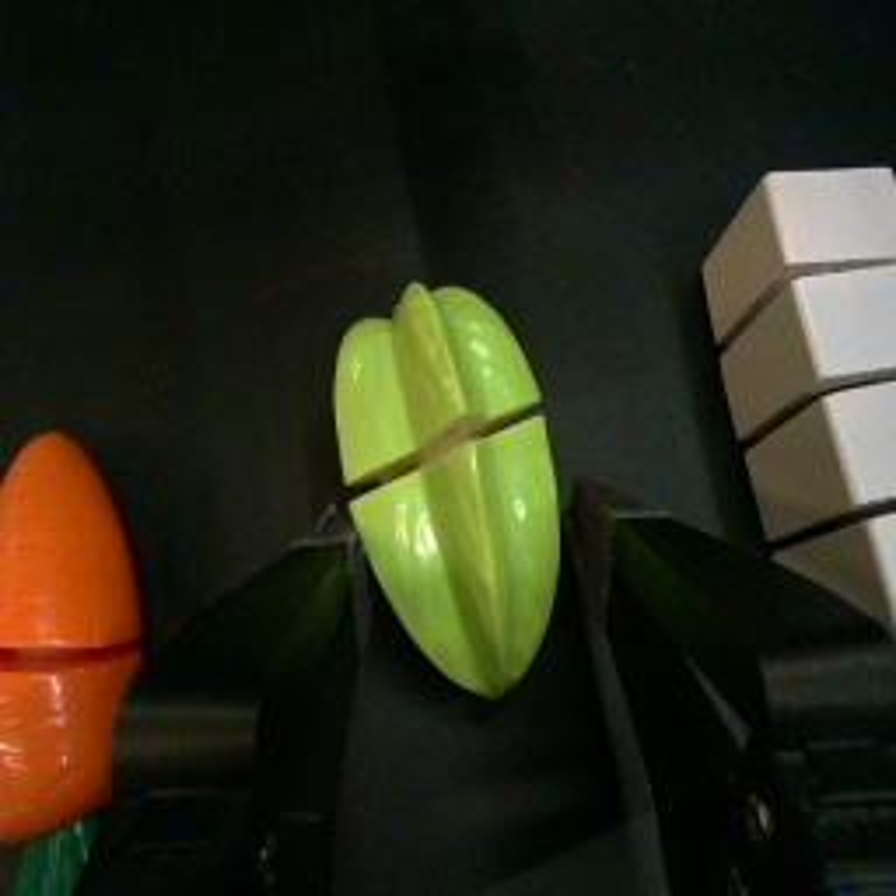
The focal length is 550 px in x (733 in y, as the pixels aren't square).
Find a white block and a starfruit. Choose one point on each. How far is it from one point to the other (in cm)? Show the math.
White block: pixel (792, 225), depth ≈ 13.8 cm
Starfruit: pixel (435, 404), depth ≈ 11.6 cm
Offset in the image plane ≈ 9.6 cm
Depth offset = 13.8 - 11.6 = 2.2 cm
Straight-line distance = sqrt(offset in the image plane^2 + depth offset^2) = sqrt(9.6^2 + 2.2^2) = 9.8 cm
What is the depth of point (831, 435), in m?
0.128
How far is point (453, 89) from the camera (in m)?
0.190
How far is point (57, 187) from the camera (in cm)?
17.3
